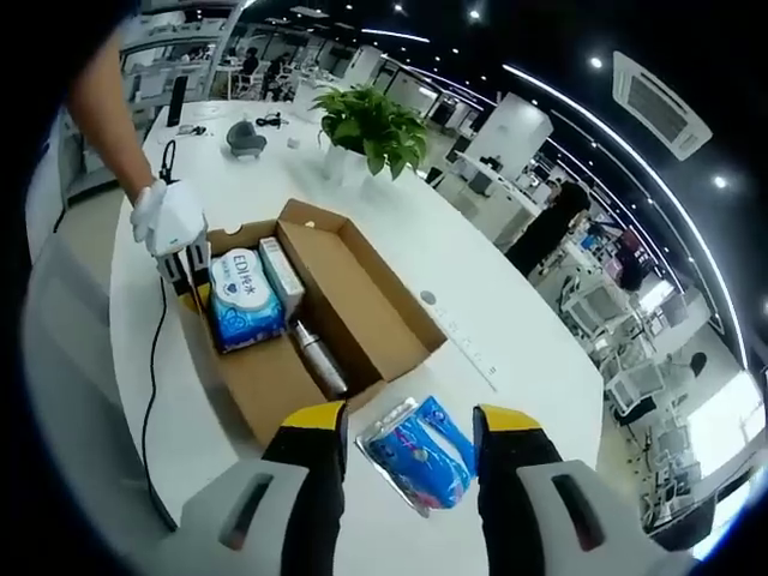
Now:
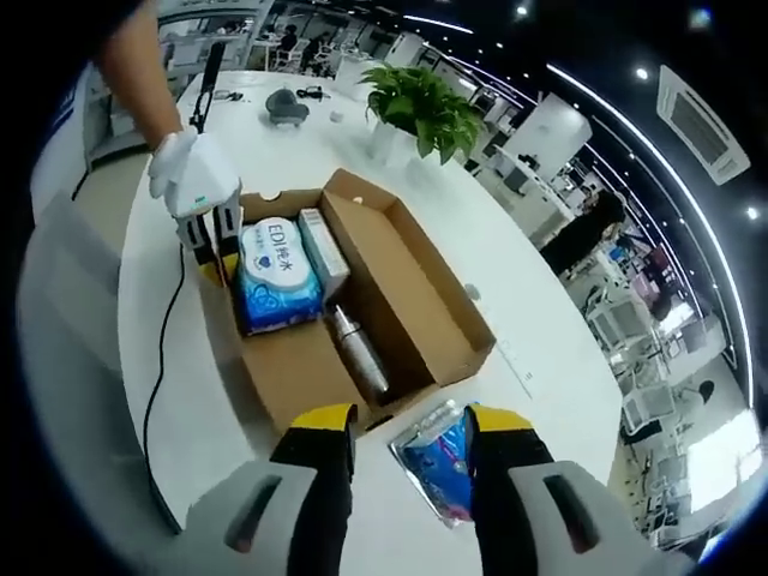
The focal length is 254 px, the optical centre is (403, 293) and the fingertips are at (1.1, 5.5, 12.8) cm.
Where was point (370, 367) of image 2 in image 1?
[328, 371]
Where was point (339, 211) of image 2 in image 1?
[292, 238]
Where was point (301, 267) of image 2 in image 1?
[263, 289]
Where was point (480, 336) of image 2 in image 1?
[431, 336]
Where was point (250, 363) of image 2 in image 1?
[227, 376]
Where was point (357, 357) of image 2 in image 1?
[317, 363]
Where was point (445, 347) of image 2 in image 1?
[401, 349]
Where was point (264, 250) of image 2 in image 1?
[231, 278]
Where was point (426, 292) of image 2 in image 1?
[379, 302]
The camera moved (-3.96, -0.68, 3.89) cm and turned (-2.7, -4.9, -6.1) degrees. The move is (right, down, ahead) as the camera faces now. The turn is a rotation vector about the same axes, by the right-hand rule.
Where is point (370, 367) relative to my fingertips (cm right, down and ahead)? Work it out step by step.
Same point in image 1: (328, 371)
Lens distortion: too large to triangulate
Estimated depth ≈ 27.3 cm
Right of the camera ≈ -3.7 cm
Down from the camera ≈ 8.3 cm
Offset = (right, down, depth) - fingertips = (-3.7, 8.3, 27.3) - (1.1, 5.5, 12.8) = (-4.8, 2.8, 14.5) cm
Is that point where the fingertips would close? no
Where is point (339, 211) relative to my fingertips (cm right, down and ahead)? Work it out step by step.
Same point in image 1: (292, 238)
Lens distortion: too large to triangulate
Estimated depth ≈ 30.7 cm
Right of the camera ≈ -8.3 cm
Down from the camera ≈ -10.5 cm
Offset = (right, down, depth) - fingertips = (-8.3, -10.5, 30.7) - (1.1, 5.5, 12.8) = (-9.4, -16.0, 17.9) cm
Is that point where the fingertips would close? no
